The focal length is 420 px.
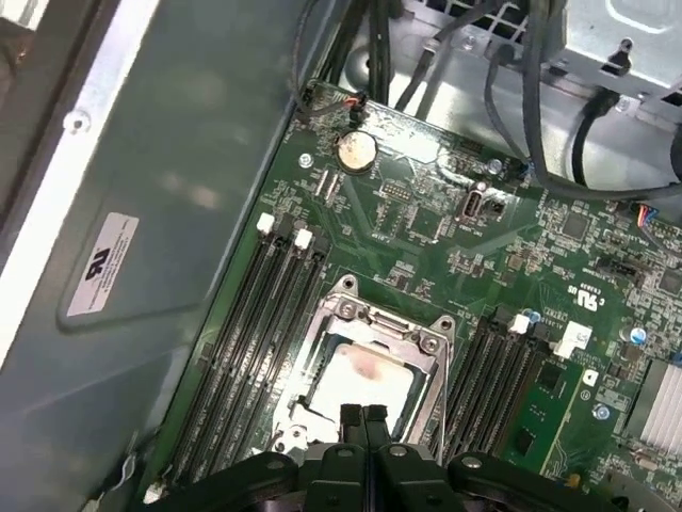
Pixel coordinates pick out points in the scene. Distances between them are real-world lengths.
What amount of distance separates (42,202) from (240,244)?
148 millimetres

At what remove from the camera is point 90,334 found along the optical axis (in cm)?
12.5

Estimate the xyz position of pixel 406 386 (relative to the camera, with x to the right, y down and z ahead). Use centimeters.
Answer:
(3.5, 6.4, 21.5)

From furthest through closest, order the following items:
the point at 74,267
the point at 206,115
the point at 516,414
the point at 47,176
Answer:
the point at 516,414 > the point at 206,115 > the point at 74,267 > the point at 47,176

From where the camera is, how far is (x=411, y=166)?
226mm

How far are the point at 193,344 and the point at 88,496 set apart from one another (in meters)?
0.079

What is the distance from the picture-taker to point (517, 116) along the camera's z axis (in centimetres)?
23.9

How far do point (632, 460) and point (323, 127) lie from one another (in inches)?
9.42

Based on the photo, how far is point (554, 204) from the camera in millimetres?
224

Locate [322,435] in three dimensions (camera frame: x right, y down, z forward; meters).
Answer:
(-0.008, 0.089, 0.216)

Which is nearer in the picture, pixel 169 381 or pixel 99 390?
pixel 99 390

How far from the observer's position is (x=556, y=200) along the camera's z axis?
0.735 feet

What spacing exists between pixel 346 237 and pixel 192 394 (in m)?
0.117

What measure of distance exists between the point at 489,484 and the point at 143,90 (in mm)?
127

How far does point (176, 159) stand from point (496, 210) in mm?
158

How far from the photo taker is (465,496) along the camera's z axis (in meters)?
0.106

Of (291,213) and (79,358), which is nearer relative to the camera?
(79,358)

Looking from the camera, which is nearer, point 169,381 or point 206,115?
point 206,115

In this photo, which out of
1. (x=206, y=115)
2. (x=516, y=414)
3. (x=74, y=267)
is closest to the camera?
(x=74, y=267)

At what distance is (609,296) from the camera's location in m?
0.222

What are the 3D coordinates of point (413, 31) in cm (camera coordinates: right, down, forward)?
(4.4, -13.4, 24.6)

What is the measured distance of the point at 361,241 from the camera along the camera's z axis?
0.740 ft

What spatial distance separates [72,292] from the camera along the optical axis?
109 mm
